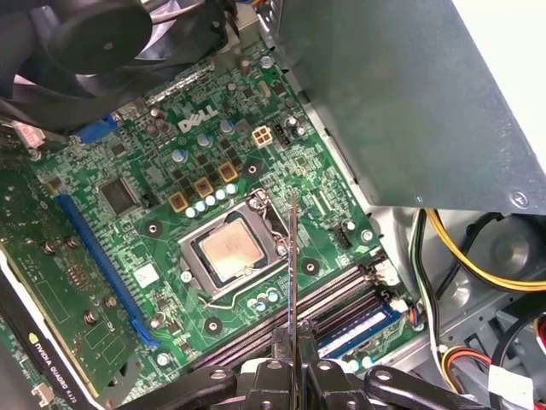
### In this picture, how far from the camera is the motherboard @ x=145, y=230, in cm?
The motherboard @ x=145, y=230 sits about 22.0 centimetres away.

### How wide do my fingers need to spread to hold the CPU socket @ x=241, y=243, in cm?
Probably around 4.6 centimetres.

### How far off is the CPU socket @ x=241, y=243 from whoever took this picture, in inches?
8.6 inches or so.

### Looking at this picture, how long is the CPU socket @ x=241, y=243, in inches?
close to 2.6 inches

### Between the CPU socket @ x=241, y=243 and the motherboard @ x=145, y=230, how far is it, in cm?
Looks like 6.4 centimetres.

